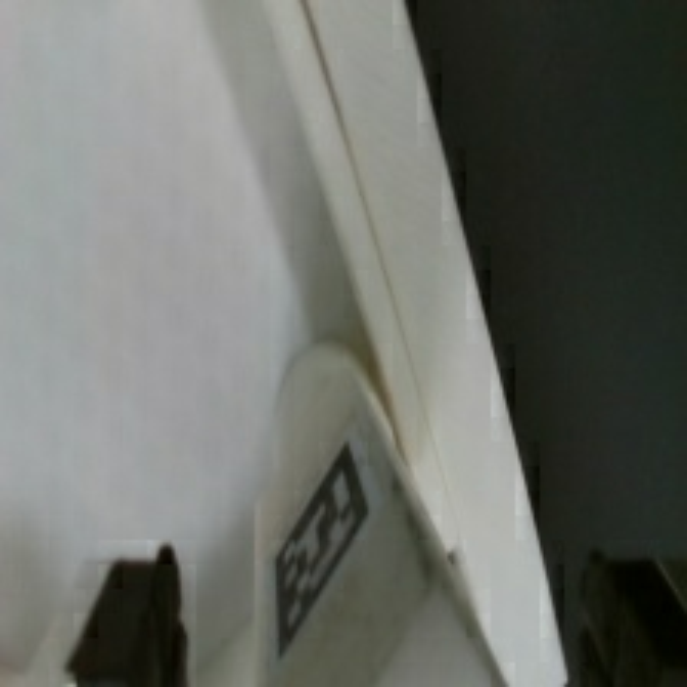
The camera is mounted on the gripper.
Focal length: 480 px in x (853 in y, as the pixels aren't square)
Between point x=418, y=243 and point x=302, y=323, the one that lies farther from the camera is point x=302, y=323.
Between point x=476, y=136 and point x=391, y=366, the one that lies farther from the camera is point x=476, y=136.
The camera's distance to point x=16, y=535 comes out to 5.6 in.
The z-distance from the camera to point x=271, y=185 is 5.6 in.
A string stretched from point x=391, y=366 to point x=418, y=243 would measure 0.8 in.
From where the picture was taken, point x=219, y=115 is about 5.4 in away.
